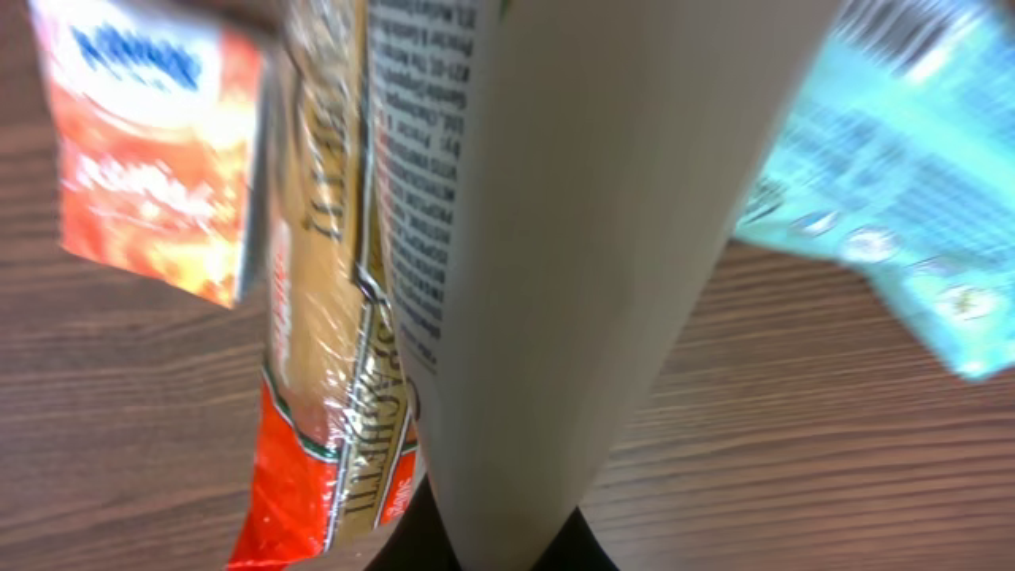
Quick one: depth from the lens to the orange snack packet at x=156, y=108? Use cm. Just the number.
11.8
